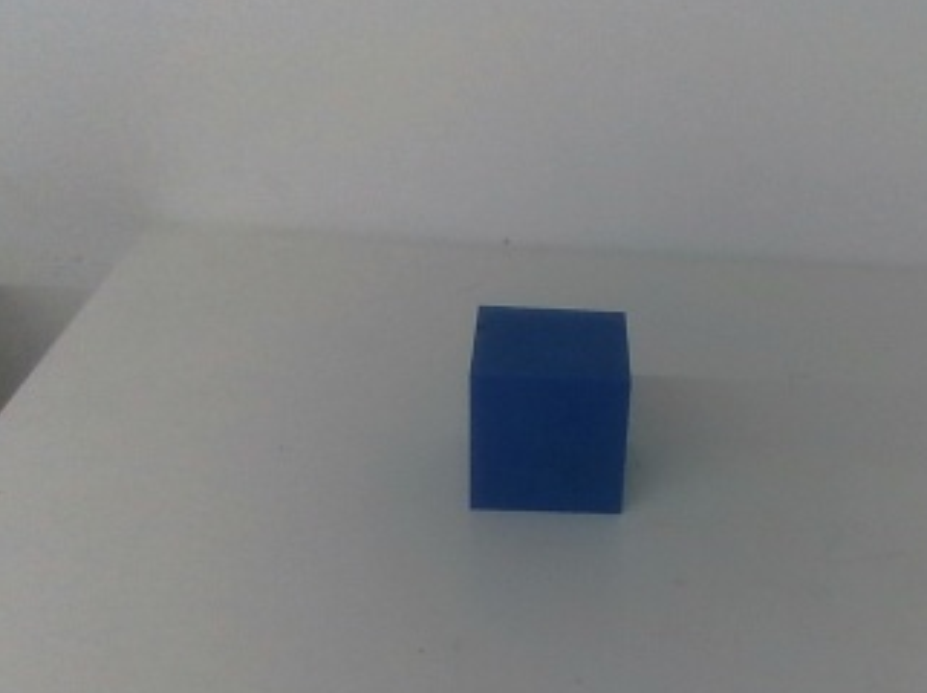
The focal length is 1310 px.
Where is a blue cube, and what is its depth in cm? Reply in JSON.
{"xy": [550, 411], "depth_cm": 41.4}
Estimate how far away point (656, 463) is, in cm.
47.2
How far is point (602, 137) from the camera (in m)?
0.60
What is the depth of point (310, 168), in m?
0.61
